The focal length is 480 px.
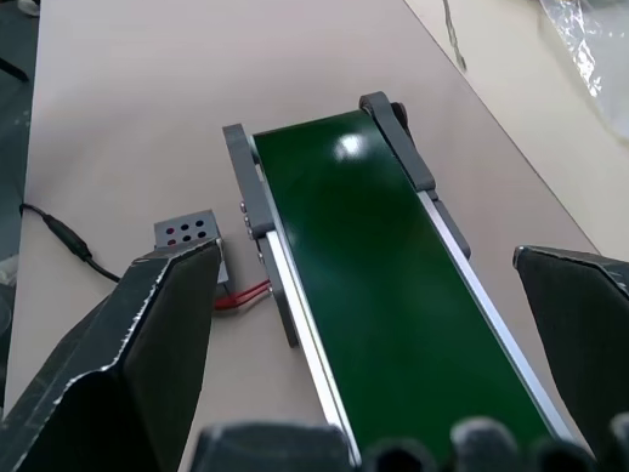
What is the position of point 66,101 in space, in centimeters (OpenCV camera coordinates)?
(-22.5, -12.3, 44.1)

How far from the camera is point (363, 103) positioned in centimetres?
33.2

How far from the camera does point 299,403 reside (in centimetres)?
27.4

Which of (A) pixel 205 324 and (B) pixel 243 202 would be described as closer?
(A) pixel 205 324

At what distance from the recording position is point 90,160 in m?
0.394

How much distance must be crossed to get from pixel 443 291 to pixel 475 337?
2.8 cm

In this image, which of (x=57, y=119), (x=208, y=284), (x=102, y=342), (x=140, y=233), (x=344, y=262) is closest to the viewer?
(x=102, y=342)

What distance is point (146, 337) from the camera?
6.4 cm

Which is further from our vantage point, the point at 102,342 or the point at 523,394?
the point at 523,394

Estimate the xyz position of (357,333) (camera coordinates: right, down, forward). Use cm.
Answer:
(2.1, 4.6, 22.9)

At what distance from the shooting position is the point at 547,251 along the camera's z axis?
0.090 m

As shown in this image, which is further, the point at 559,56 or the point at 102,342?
the point at 559,56

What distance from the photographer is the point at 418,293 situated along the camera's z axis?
241mm

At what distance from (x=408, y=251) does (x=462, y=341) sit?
0.183 feet

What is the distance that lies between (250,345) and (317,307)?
0.257 ft

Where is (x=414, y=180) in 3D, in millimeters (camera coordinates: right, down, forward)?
(60, -33, 283)

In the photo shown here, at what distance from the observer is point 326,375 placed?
0.711 ft

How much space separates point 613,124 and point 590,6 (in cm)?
15.7

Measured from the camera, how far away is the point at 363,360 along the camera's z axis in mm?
220

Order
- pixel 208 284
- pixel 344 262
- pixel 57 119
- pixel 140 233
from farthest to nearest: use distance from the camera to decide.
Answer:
pixel 57 119 → pixel 140 233 → pixel 344 262 → pixel 208 284

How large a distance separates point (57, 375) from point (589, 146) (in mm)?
426

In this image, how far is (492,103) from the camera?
420mm

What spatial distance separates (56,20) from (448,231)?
49.1 cm
